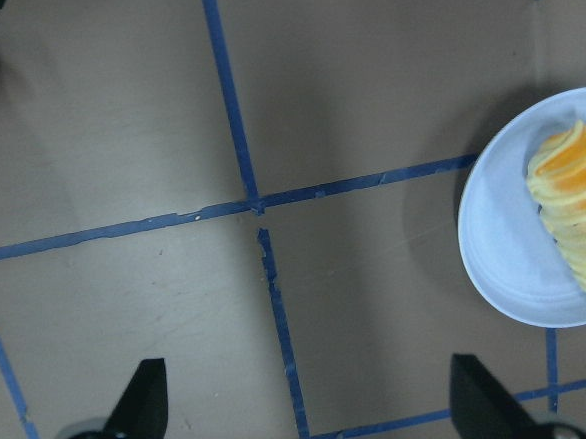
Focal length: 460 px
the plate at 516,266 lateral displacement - right: 20.0 centimeters
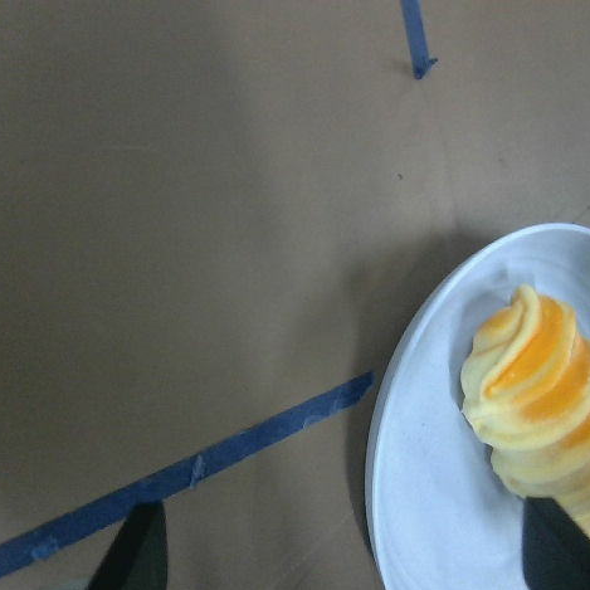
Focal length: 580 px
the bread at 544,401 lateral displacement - right: 8.3 centimeters
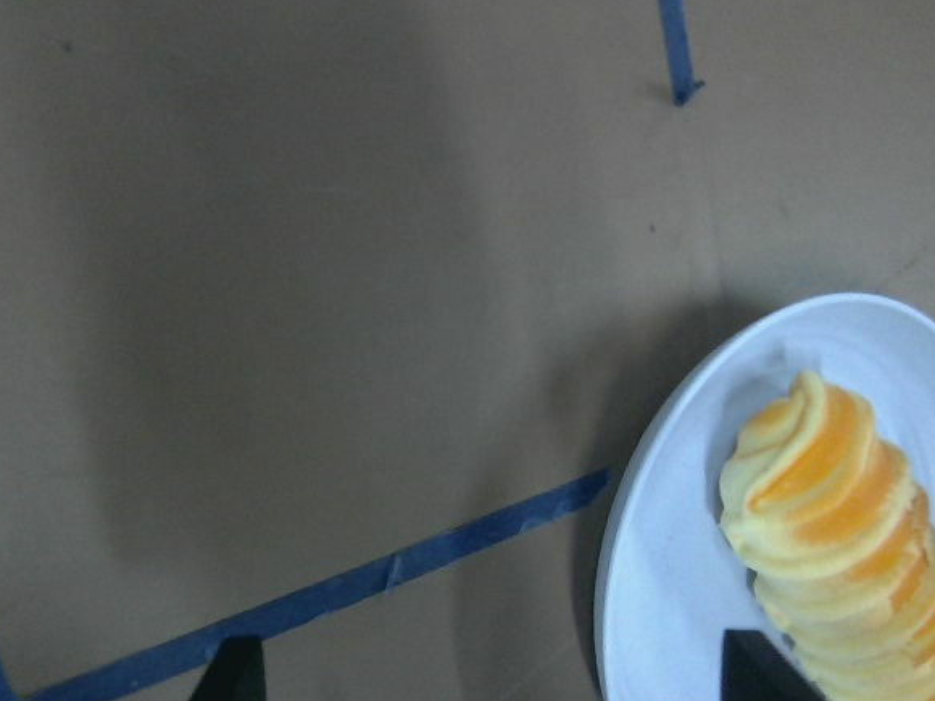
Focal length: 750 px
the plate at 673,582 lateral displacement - right: 7.1 centimeters
